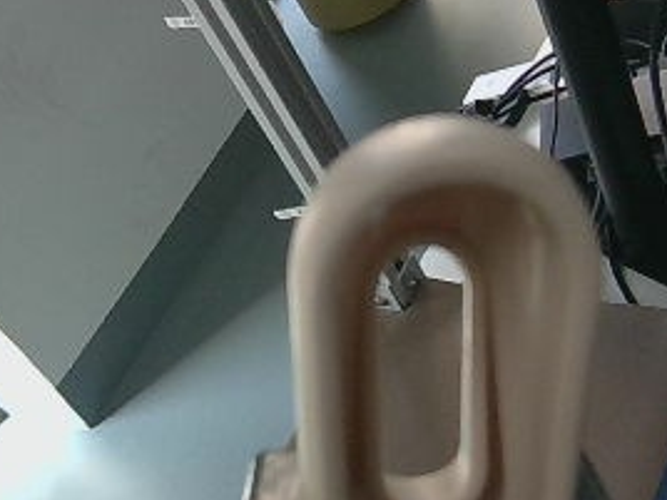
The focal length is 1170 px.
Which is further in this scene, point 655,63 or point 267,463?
point 655,63

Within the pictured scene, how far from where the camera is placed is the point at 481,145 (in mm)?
118

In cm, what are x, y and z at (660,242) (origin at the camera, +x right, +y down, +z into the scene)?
(22.0, -0.5, 78.2)

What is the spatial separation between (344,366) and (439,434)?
1.861 ft

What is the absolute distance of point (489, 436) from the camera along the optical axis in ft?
0.447

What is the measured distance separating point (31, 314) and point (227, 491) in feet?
1.514

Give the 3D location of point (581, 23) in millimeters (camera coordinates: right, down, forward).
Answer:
(144, -132, 675)

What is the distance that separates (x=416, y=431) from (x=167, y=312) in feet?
4.866

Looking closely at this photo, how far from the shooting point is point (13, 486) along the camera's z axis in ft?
6.499

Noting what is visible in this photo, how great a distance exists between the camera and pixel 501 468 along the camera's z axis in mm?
136

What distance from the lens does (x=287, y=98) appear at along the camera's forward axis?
0.659 m

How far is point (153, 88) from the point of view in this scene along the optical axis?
2110mm

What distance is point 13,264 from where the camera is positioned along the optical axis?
1.903m

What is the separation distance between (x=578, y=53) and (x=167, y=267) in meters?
1.553

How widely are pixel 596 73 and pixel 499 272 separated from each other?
0.598 metres

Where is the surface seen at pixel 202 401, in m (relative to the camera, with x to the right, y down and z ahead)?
(-0.216, 0.251, 1.932)

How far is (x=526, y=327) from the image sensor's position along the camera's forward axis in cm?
12.8

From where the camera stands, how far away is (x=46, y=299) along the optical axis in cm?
196.8
